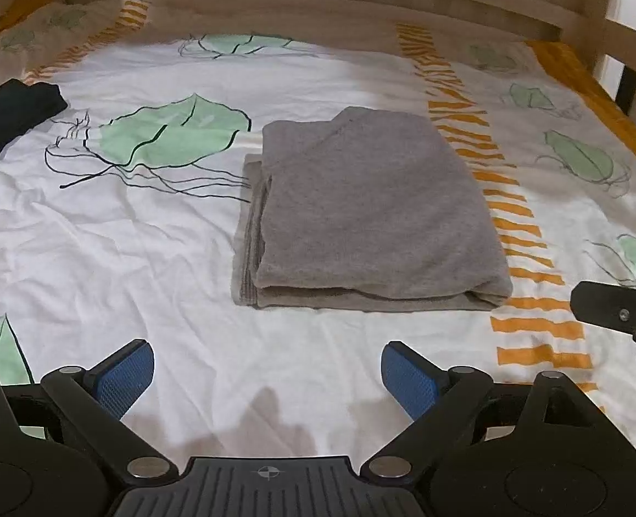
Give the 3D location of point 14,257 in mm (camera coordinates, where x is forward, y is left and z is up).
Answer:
(292, 269, 0)

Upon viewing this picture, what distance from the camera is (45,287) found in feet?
0.901

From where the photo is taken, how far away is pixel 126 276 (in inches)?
11.60

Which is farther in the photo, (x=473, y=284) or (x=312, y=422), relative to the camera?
(x=473, y=284)

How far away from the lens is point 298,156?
0.341m

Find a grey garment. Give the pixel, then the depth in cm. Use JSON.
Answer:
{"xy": [372, 210], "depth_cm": 30.6}

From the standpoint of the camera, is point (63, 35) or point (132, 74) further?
point (63, 35)

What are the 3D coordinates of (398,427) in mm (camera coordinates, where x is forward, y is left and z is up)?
(217, -48, -96)

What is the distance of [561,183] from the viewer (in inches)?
17.89

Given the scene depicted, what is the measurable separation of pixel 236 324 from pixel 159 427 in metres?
0.090

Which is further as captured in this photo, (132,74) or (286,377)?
(132,74)

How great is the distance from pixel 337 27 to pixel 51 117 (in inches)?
27.97

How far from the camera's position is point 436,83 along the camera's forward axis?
68.4cm

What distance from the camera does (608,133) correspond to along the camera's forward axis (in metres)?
0.604

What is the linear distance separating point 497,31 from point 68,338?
123.9 cm

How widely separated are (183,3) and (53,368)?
3.801ft

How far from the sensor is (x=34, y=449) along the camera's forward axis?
0.054 m

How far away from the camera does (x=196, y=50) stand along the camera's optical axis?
770 millimetres

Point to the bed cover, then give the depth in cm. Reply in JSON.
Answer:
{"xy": [81, 237], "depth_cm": 32.0}
